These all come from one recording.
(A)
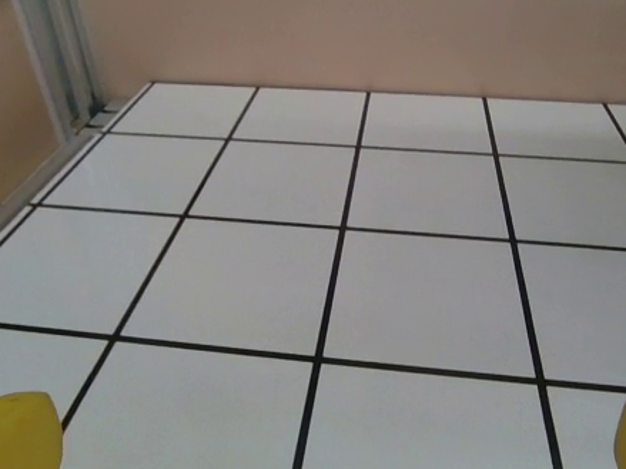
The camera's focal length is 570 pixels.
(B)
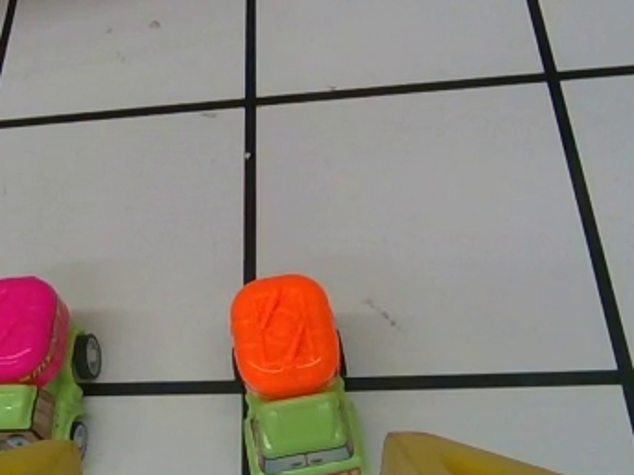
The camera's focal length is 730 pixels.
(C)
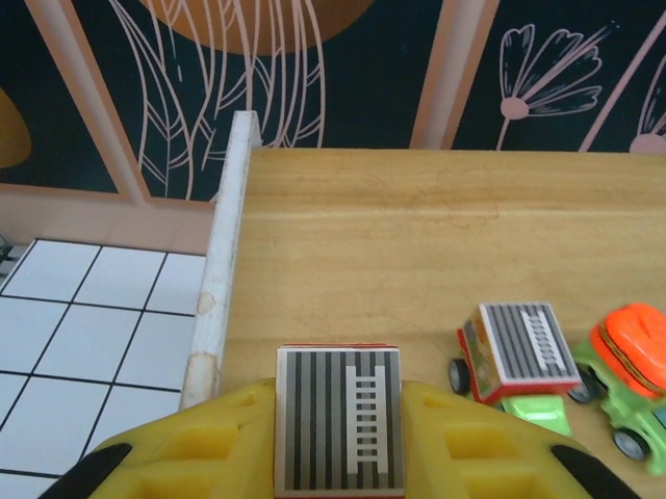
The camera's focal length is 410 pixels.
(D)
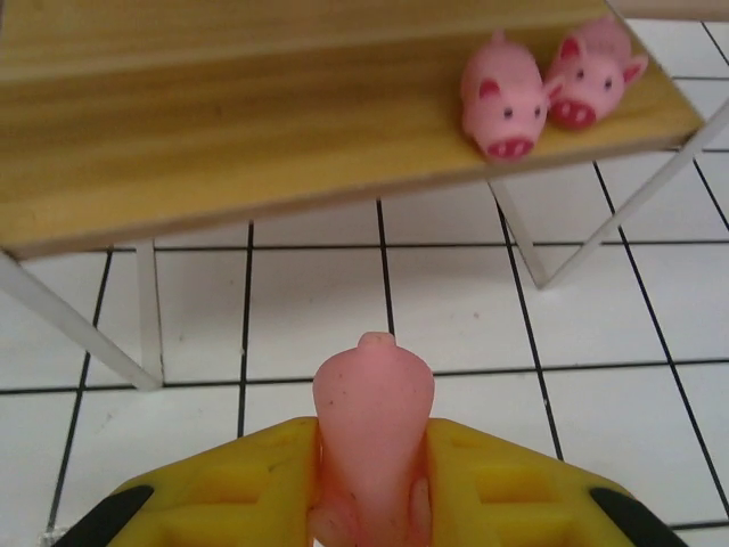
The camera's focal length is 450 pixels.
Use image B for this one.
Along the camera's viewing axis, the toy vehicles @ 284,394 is 176 mm out.
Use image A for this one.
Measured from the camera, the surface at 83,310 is 291 mm away.
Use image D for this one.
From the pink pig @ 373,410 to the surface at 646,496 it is 283 mm.
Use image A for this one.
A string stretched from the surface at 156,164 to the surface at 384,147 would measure 165 mm.
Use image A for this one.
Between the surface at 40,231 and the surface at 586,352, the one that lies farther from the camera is the surface at 40,231.
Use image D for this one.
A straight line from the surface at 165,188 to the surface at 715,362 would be 377 mm long.
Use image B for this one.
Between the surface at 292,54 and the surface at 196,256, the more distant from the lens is the surface at 292,54.
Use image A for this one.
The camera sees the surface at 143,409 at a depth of 243 mm.
